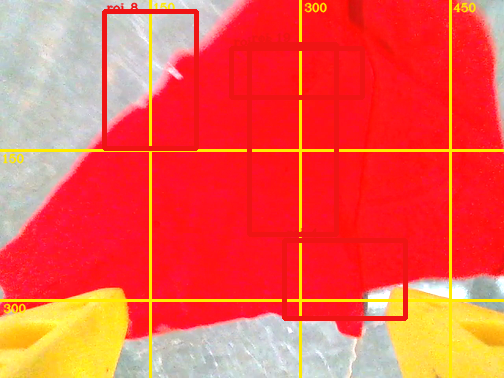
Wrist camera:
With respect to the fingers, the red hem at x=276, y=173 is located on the right.
